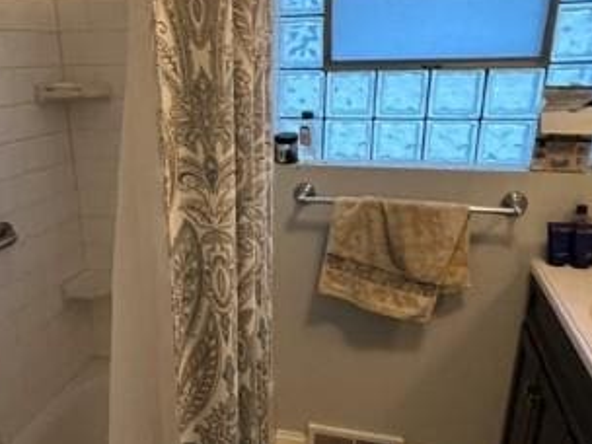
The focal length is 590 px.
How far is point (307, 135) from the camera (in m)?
1.920
